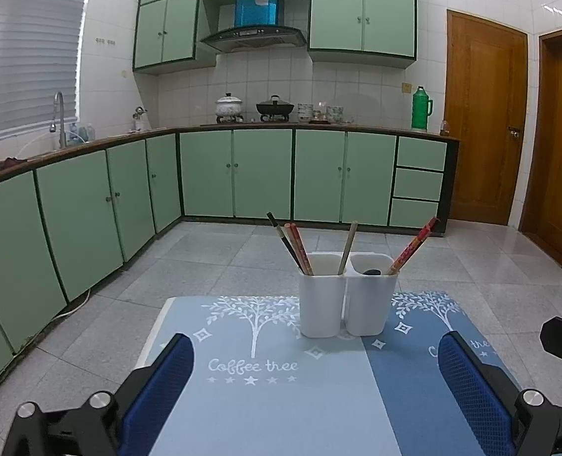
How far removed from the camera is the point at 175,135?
224.5 centimetres

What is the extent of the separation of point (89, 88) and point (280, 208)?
1.803m

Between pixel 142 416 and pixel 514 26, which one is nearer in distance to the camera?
pixel 142 416

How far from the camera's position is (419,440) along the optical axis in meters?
0.270

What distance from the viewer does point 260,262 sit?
5.927ft

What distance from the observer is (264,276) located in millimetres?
1664

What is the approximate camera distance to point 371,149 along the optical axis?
202.7 centimetres

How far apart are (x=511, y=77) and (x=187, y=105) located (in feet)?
10.189

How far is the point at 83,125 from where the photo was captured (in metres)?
1.792

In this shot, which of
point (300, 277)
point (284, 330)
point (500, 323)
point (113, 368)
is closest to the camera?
point (300, 277)

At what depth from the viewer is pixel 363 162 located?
6.800 ft

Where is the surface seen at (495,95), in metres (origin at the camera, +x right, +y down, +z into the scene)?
(1.916, -1.275, 2.093)

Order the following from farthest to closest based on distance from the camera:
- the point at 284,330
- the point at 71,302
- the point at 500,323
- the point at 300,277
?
1. the point at 71,302
2. the point at 500,323
3. the point at 284,330
4. the point at 300,277

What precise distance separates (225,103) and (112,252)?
1.445 meters

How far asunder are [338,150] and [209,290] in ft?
4.213

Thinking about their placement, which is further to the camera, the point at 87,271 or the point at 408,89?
the point at 408,89

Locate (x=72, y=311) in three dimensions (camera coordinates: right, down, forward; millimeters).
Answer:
(-1102, 404, 1271)

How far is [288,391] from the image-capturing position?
36.7 centimetres

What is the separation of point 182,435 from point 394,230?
2.167 metres

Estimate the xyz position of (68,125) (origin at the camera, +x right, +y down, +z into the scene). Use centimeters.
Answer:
(-149.9, -72.6, 165.7)

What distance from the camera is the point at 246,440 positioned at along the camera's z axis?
293mm

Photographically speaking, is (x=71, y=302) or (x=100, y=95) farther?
(x=100, y=95)

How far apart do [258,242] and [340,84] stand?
1524 mm
